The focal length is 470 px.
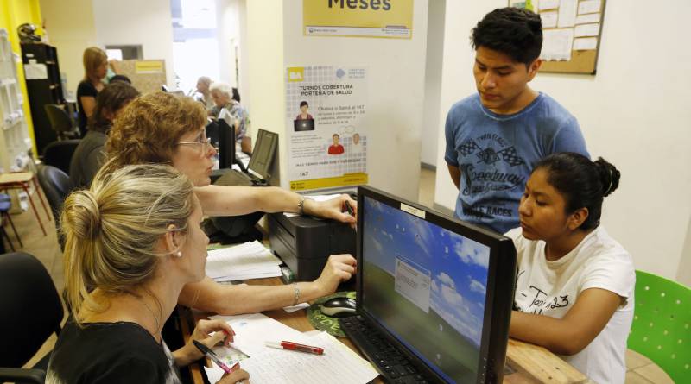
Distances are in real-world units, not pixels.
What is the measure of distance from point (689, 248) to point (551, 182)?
1769 millimetres

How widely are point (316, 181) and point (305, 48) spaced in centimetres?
51

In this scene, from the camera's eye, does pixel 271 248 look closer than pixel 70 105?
Yes

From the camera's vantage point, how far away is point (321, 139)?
186 centimetres

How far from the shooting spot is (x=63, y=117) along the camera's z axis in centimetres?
560

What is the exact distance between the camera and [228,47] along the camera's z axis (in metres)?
11.0

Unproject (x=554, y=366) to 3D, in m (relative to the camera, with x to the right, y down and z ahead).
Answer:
(0.46, 0.38, 1.03)

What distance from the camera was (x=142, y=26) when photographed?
9500 mm

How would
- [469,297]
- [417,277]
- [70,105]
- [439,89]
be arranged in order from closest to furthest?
1. [469,297]
2. [417,277]
3. [439,89]
4. [70,105]

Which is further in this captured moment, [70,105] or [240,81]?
[240,81]

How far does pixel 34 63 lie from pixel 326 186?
6.24m

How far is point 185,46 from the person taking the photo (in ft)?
45.3

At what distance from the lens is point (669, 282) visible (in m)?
1.41

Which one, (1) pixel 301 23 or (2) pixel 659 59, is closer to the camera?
(1) pixel 301 23

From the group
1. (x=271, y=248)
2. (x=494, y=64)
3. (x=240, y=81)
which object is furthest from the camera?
(x=240, y=81)

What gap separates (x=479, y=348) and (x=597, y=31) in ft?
8.83

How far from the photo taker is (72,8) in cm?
871

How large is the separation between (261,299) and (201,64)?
1364cm

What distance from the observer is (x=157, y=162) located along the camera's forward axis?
1.42 m

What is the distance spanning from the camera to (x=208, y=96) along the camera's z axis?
5.53 metres

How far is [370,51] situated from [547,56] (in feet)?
6.22

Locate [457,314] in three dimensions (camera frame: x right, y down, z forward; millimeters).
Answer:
(207, 227, 867)

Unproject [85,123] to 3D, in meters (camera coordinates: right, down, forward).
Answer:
(-2.54, -0.67, 4.56)
